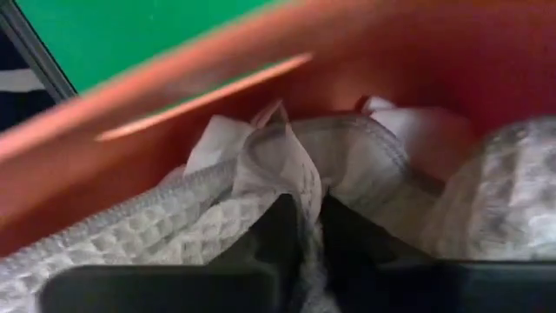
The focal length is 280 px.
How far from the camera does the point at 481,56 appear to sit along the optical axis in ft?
0.426

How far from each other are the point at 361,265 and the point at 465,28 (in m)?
0.122

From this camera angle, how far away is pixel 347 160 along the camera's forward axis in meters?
0.116

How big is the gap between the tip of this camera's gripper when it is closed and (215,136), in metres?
0.051

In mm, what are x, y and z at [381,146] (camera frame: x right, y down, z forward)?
(42, -5, 117)

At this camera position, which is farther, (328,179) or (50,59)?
(50,59)

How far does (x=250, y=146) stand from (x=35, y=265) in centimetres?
8.7

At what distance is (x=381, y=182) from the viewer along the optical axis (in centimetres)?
11.5

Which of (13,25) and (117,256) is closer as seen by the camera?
(117,256)

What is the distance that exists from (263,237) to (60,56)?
191mm

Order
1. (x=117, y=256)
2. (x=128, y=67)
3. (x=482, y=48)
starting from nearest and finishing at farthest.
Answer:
(x=117, y=256), (x=482, y=48), (x=128, y=67)

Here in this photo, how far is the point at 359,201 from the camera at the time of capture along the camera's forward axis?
0.113m

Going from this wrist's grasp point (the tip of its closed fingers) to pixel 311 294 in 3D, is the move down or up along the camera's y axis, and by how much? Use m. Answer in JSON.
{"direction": "down", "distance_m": 0.022}

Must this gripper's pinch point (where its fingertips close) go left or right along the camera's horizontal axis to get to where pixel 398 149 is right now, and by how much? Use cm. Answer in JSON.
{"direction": "right", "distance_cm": 3.8}

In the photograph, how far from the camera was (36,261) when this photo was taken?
0.323ft

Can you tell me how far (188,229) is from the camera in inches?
4.42

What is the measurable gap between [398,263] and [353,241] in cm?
1.5

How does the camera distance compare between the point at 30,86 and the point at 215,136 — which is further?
the point at 30,86

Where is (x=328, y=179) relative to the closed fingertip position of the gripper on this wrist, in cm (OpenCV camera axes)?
(0.9, -1.0, 0.6)

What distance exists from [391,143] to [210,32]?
10.9cm

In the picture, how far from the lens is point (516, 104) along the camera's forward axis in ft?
0.440

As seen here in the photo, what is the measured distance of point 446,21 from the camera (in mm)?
127

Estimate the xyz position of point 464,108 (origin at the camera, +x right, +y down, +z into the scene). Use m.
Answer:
(0.091, -0.025, 0.140)

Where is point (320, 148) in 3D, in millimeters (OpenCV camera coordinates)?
(16, -4, 118)

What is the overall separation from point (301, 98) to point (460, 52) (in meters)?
0.077

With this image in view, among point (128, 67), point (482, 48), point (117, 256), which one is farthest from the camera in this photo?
point (128, 67)

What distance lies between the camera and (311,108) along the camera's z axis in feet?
0.502
